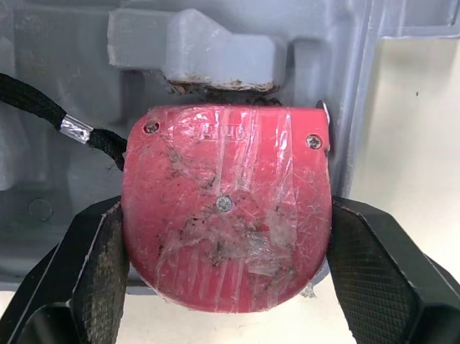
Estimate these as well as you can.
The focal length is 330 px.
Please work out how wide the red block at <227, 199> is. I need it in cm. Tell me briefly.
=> Edge to edge, the red block at <227, 199> spans 5.4 centimetres.
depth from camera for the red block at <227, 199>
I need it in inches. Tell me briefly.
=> Relative to the camera, the red block at <227, 199> sits at a depth of 3.3 inches.
